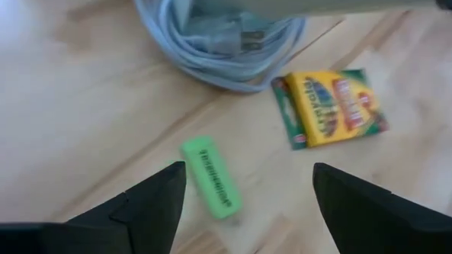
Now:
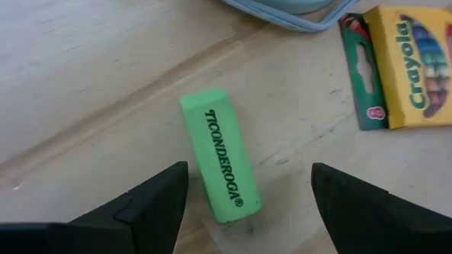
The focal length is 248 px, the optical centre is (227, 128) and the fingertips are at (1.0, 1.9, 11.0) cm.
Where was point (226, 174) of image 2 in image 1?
[218, 188]
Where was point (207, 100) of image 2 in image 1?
[200, 144]
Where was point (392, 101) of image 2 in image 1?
[308, 130]
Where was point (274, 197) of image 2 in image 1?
[247, 199]
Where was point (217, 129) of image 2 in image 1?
[209, 161]
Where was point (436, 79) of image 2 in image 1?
[330, 114]
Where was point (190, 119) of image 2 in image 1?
[192, 157]
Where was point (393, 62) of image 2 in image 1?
[305, 106]
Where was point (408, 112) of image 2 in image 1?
[318, 135]
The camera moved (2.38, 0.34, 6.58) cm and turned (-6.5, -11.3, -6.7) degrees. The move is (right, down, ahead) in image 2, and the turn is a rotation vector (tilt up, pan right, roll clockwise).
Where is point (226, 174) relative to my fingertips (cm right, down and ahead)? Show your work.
Same point in image 1: (218, 188)
Lens distortion: small
With the camera's turn undone = (218, 188) rotated by (6.5, 11.3, 6.7) degrees = (262, 161)
Parallax in x = 262 − 226 = 36 px
Pixels from centre = 262 − 227 = 35 px
Depth = (focal length × move right − pixels from centre × move ahead) / parallax = (248 × 2.38 − 35 × 6.58) / 36 = (590.24 − 230.3) / 36 = 359.94 / 36 = 10.0 cm
Right of the camera = (x − centre x) × depth / focal length = (226 − 227) × 10.0 / 248 = 0.0 cm
Down from the camera = (y − centre y) × depth / focal length = (174 − 128) × 10.0 / 248 = 1.9 cm
From the fingertips = (right, down, depth) − fingertips = (0.0, 1.9, 10.0) − (1.0, 1.9, 11.0) = (-1.0, 0.0, -1.0) cm
Is that point where the fingertips would close? yes
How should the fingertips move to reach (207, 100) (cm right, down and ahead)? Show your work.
Same point in image 1: (200, 144)
Lens distortion: small
With the camera's turn undone = (200, 144) rotated by (6.5, 11.3, 6.7) degrees = (249, 115)
Parallax in x = 249 − 207 = 42 px
Pixels from centre = 249 − 227 = 22 px
Depth = (focal length × move right − pixels from centre × move ahead) / parallax = (248 × 2.38 − 22 × 6.58) / 42 = (590.24 − 144.76) / 42 = 445.48 / 42 = 10.6 cm
Right of the camera = (x − centre x) × depth / focal length = (207 − 227) × 10.6 / 248 = -0.9 cm
Down from the camera = (y − centre y) × depth / focal length = (100 − 128) × 10.6 / 248 = -1.2 cm
From the fingertips = (right, down, depth) − fingertips = (-0.9, -1.2, 10.6) − (1.0, 1.9, 11.0) = (-1.9, -3.1, -0.4) cm
Is that point where the fingertips would close? no
